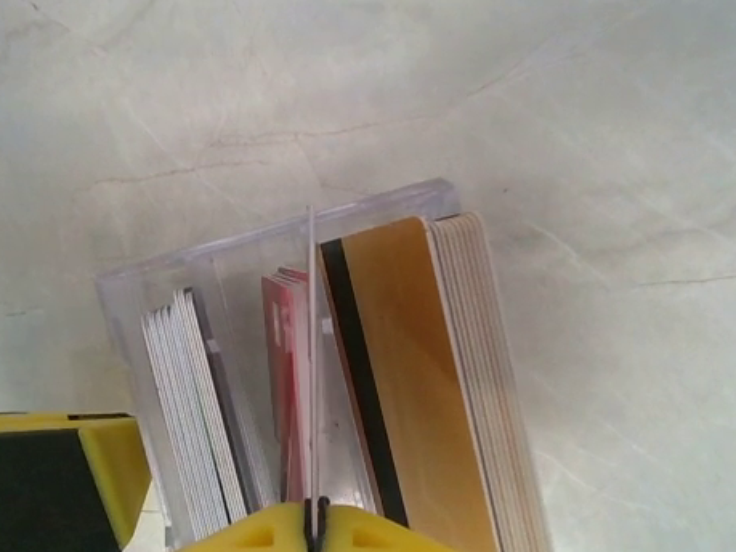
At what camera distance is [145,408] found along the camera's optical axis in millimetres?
176

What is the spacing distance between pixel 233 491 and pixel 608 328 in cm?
11.3

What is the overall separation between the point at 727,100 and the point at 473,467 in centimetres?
12.1

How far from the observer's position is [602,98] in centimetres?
17.9

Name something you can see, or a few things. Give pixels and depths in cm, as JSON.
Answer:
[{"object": "credit cards", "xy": [419, 368], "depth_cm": 12.8}]

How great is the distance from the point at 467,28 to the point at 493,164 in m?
0.039

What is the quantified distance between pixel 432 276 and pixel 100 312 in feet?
0.484

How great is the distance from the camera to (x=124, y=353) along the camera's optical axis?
21.1 centimetres

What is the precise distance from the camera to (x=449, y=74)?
186mm

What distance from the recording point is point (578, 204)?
7.19 inches

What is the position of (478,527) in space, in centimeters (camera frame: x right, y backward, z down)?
(2.1, -12.3, 4.9)

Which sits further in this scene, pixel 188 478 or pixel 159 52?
pixel 159 52

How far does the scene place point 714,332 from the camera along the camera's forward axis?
0.587 feet

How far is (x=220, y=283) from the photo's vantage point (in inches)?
8.10

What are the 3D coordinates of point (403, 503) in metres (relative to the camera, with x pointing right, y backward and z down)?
(0.008, -0.140, 0.051)

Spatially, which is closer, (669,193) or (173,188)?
(669,193)

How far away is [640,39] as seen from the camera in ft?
0.577

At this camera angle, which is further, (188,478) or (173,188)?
(173,188)
